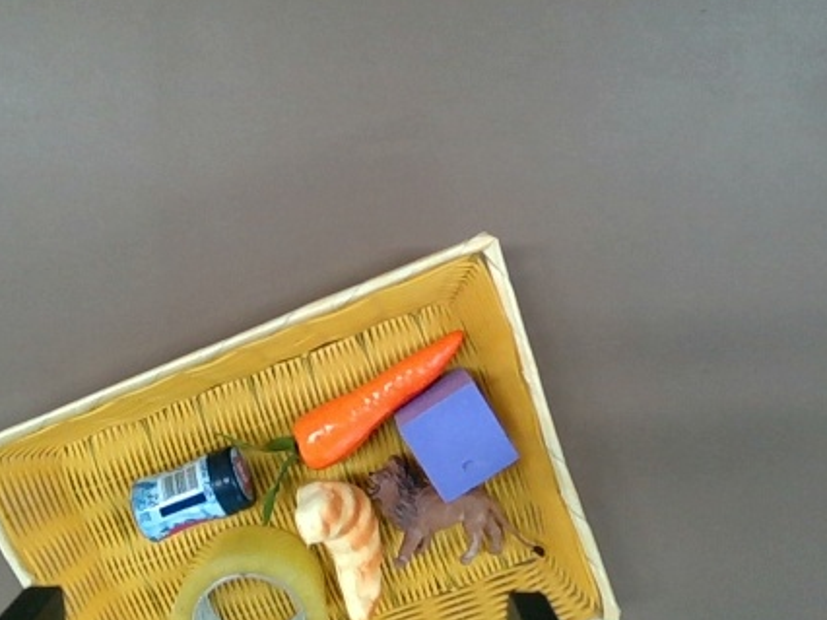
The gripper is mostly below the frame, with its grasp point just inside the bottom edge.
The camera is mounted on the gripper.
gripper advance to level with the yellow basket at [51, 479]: 15.3 in
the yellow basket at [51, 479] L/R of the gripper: left
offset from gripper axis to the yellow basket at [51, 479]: 8.0 in left and 3.7 in down
